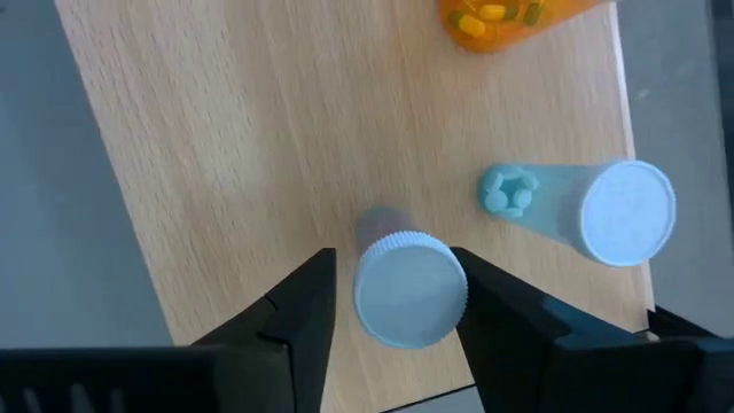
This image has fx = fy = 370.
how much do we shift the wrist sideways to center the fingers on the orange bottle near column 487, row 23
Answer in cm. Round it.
My estimate is 3 cm to the right.
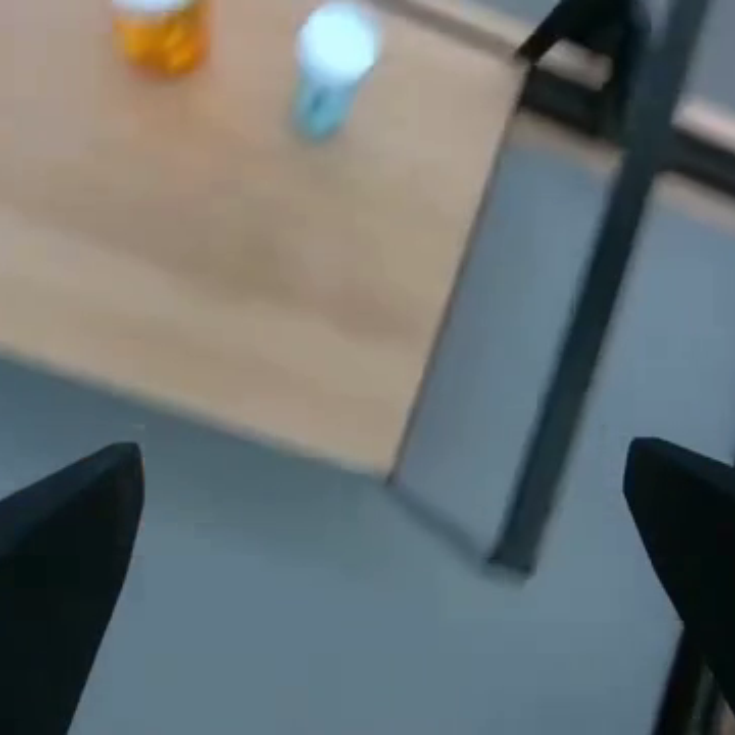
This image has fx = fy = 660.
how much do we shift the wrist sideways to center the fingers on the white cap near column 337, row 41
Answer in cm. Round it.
My estimate is 1 cm to the left.
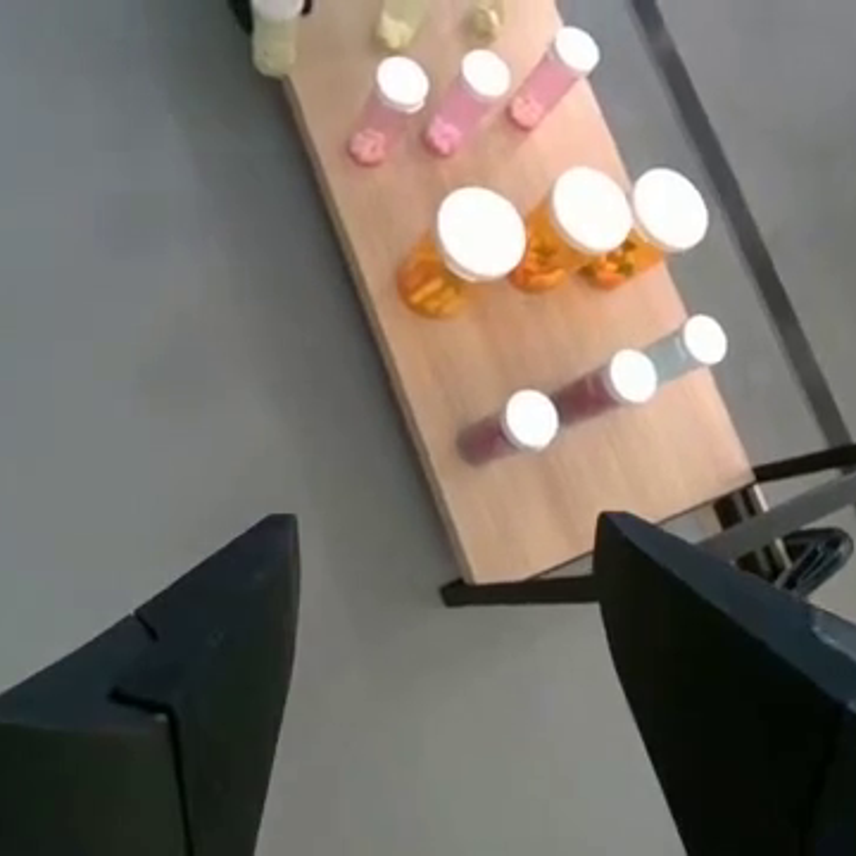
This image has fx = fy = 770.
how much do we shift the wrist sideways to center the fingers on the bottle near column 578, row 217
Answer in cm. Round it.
My estimate is 8 cm to the right.
